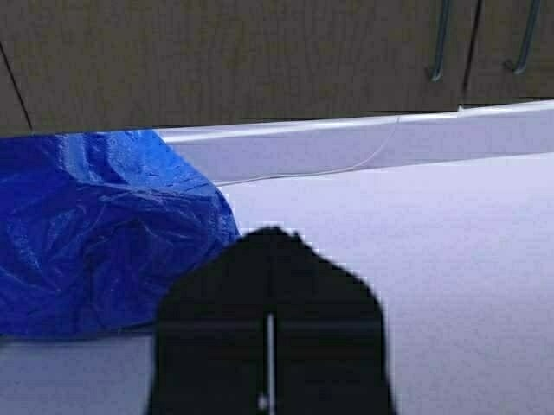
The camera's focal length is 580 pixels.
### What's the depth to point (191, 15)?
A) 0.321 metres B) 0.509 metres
B

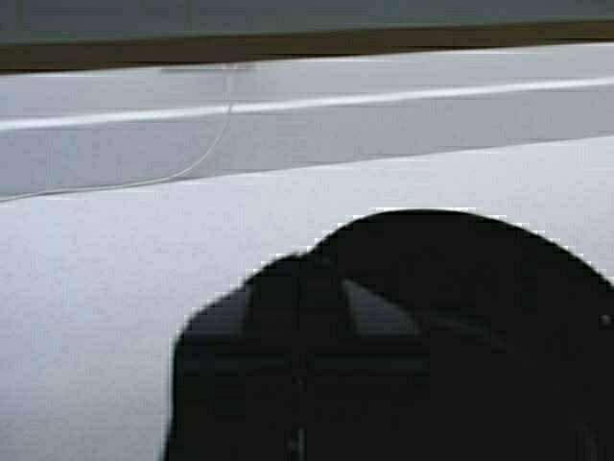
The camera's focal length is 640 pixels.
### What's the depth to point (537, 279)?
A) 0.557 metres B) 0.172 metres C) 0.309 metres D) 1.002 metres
A

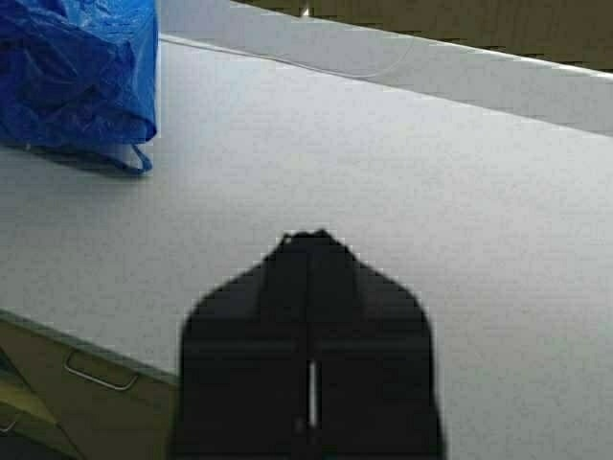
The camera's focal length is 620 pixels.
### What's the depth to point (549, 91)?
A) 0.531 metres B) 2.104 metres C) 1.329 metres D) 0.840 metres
D

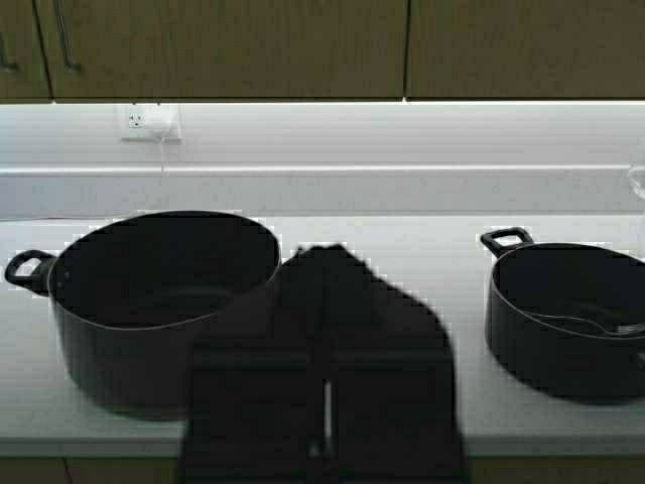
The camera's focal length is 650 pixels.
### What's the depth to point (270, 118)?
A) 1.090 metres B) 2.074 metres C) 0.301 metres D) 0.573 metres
A

